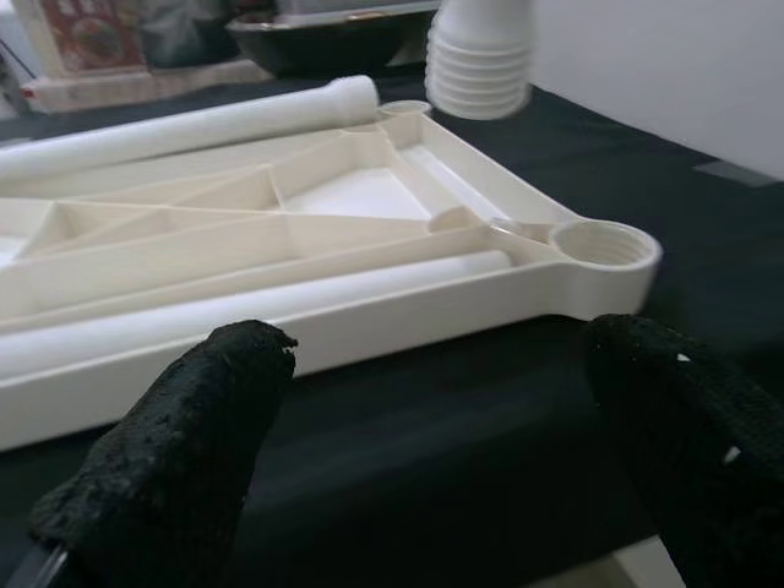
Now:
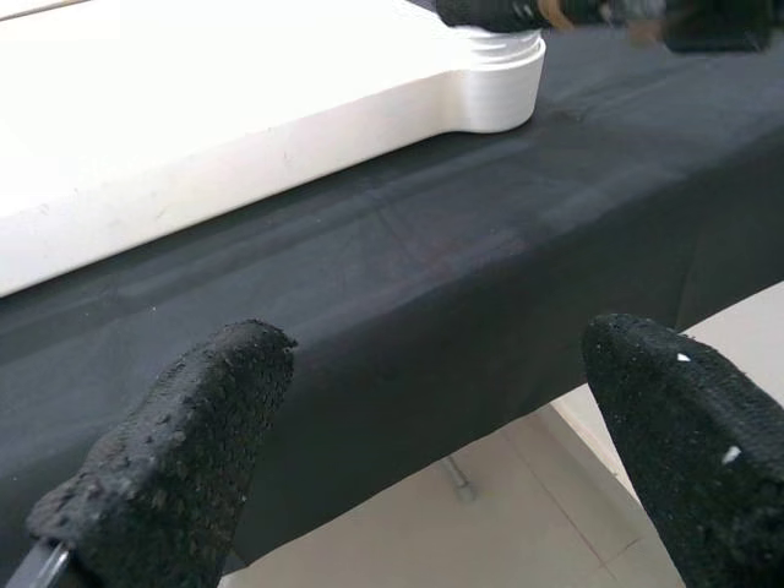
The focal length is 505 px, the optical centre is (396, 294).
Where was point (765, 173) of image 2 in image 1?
out of view
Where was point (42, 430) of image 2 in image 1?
hidden
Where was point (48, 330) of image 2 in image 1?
hidden
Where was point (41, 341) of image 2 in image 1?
hidden
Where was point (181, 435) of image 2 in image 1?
on the gripper
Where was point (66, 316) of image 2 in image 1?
hidden
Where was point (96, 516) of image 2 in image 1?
on the gripper
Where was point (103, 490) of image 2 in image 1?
on the gripper
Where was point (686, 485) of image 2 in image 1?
on the gripper
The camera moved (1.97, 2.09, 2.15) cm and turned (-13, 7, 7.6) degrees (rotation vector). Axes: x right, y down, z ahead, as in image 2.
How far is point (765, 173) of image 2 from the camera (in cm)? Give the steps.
In image 1: out of view, so can't triangulate
Estimated depth ≈ 22.2 cm
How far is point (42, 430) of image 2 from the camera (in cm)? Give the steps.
In image 1: hidden, so can't triangulate
Estimated depth ≈ 15.2 cm
